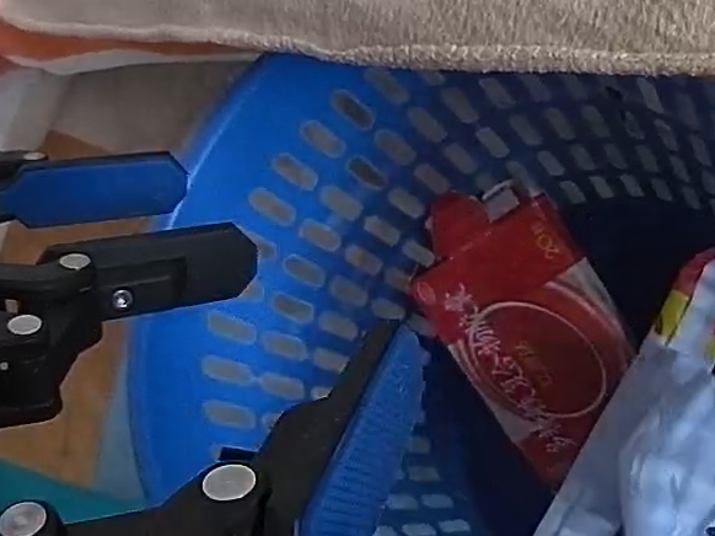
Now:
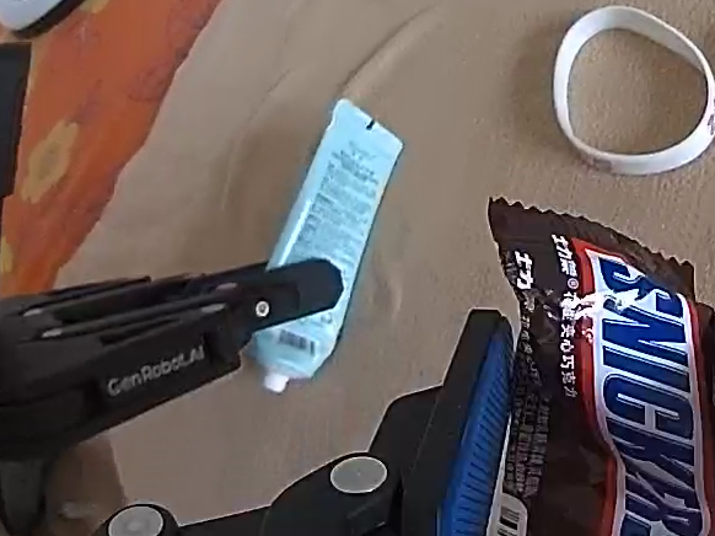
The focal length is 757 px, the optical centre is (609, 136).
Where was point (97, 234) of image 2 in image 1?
out of view
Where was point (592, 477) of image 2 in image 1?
moved
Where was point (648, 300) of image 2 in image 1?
moved
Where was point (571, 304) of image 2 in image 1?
moved
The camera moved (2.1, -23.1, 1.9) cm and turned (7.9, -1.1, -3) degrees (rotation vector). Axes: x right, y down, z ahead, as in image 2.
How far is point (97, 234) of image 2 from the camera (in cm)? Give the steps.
In image 1: out of view, so can't triangulate
Depth ≈ 32.6 cm
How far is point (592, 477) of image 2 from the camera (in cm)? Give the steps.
In image 1: it moved, so can't triangulate
Depth ≈ 10.0 cm
